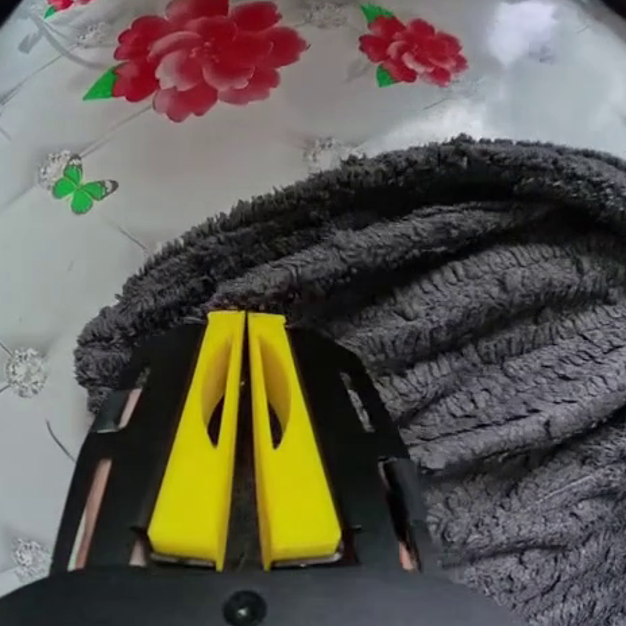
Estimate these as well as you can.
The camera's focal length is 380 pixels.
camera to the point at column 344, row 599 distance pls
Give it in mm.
49 mm.

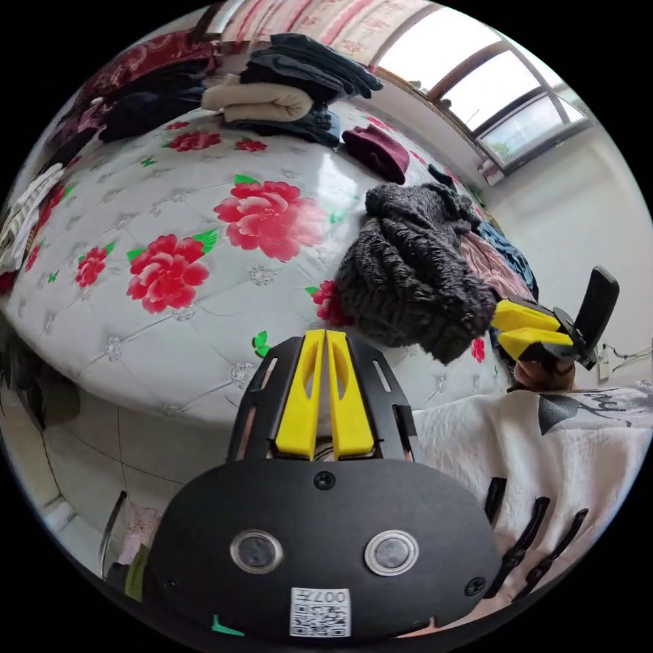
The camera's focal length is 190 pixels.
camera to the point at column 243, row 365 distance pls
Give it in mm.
244 mm.

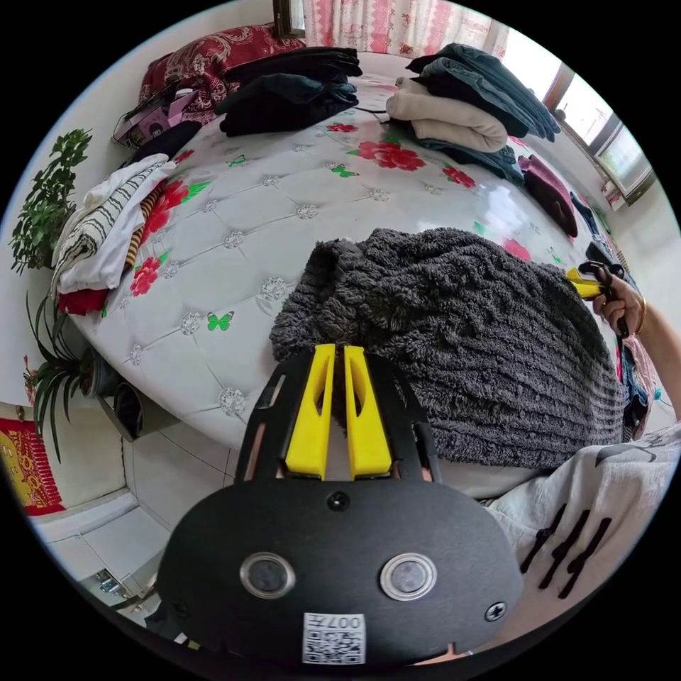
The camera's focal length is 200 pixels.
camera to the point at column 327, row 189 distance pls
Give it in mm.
295 mm.

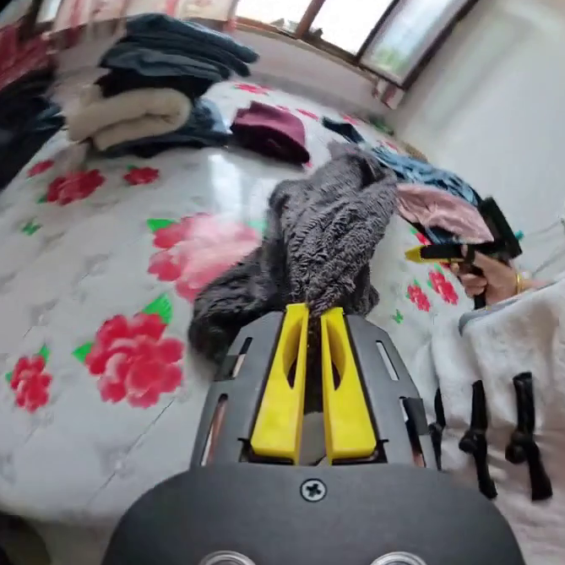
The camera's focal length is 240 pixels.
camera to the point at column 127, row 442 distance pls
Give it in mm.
217 mm.

